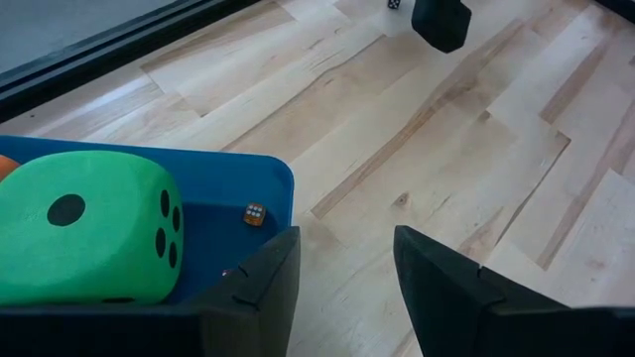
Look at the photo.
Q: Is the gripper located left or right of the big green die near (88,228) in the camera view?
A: right
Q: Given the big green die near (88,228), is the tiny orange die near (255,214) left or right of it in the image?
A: right
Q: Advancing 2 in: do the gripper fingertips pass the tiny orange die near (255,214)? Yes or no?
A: no
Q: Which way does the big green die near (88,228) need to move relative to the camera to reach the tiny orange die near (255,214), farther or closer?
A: farther
